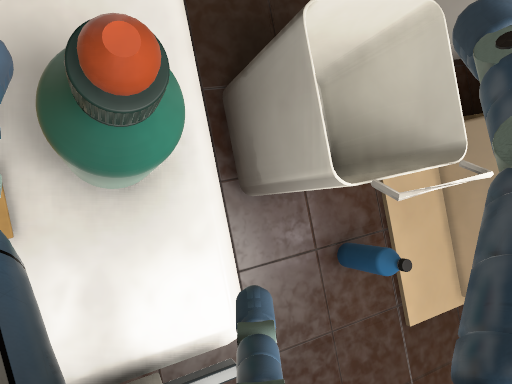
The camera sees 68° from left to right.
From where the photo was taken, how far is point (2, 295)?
56 mm

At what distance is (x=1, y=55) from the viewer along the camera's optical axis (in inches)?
3.98

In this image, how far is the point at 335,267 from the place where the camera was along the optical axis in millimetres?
1371

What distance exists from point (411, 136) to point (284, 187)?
37.8cm

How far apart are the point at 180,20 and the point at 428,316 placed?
1506 mm

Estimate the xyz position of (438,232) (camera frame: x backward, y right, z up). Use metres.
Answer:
(-1.523, 0.733, -0.163)

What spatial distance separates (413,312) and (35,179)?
1478mm

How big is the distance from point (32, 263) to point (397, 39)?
1008 mm

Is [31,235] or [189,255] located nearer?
[31,235]

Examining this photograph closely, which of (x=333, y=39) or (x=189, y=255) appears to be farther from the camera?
(x=333, y=39)

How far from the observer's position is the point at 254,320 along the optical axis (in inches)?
6.56

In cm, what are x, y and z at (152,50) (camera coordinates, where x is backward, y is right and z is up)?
(-13.2, -3.6, 4.9)

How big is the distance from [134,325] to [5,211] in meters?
0.13

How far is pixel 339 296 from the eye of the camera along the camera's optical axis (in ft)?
4.50

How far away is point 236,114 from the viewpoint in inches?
45.22

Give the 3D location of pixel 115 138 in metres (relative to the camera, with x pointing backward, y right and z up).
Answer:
(-0.179, -0.066, 0.025)

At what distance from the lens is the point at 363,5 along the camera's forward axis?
0.82 m

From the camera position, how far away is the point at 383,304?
1.44 m

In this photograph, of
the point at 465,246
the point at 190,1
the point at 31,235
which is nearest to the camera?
the point at 31,235

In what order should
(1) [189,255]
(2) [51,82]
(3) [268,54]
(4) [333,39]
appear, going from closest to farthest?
(2) [51,82] → (1) [189,255] → (3) [268,54] → (4) [333,39]

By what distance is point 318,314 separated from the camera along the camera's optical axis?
1336 millimetres

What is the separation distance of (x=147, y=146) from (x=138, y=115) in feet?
0.14
